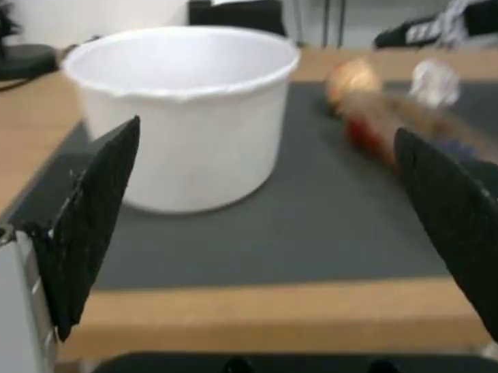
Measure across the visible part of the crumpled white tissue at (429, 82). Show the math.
True size ≈ 6.5 cm
Edges: (411, 79), (459, 88)
Size in pixels = √((459 - 411)² + (88 - 79)²) = 49 px
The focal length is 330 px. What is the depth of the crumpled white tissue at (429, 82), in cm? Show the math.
Depth = focal length × true size / size in pixels = 330 × 6.5 / 49 = 43.8 cm
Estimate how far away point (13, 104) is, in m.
0.52
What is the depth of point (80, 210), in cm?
8.7
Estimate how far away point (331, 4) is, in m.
3.05
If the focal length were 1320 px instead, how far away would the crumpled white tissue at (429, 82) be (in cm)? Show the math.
Depth = focal length × true size / size in pixels = 1320 × 6.5 / 49 = 175.1 cm
